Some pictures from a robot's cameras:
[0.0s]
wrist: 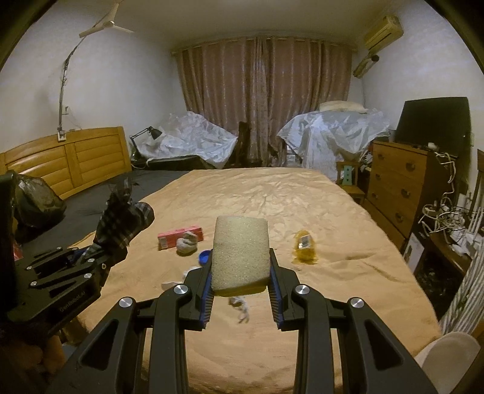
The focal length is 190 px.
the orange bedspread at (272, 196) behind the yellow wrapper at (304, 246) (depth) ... 17.3in
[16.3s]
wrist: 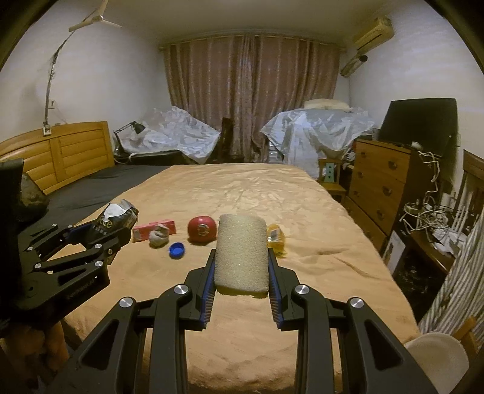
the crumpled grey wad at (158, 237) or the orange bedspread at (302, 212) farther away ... the orange bedspread
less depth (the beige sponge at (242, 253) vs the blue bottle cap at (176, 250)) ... the beige sponge
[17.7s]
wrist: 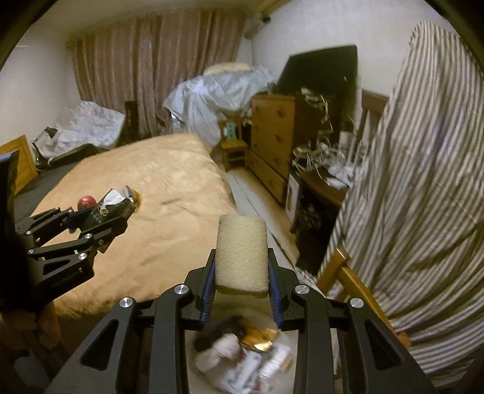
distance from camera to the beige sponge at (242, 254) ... 3.9in
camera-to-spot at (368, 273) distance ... 19.8in
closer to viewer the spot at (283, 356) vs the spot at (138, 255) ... the spot at (283, 356)
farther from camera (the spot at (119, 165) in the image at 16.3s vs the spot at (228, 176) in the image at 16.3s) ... the spot at (119, 165) in the image at 16.3s
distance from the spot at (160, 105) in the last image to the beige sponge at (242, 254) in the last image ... 106.3in
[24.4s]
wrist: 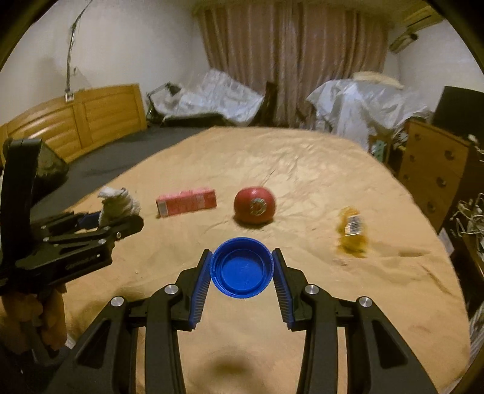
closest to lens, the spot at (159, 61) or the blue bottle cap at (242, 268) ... the blue bottle cap at (242, 268)
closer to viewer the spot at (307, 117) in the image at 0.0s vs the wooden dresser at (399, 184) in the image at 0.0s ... the wooden dresser at (399, 184) in the image at 0.0s
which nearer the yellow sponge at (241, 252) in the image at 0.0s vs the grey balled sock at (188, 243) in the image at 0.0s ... the yellow sponge
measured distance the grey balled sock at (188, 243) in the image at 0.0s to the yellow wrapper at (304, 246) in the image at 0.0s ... 11.2in
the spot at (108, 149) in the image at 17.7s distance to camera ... 64.1in
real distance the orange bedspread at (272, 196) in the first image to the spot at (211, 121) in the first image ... 81.2in
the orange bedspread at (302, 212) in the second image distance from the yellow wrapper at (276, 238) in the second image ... 10.1in
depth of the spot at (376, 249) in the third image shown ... 19.3in
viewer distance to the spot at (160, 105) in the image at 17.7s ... 83.1in
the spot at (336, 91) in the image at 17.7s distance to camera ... 36.0in
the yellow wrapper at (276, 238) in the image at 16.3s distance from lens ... 17.1in
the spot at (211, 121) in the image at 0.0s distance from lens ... 96.4in
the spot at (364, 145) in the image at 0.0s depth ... 61.4in
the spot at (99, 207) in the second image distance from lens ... 26.8in
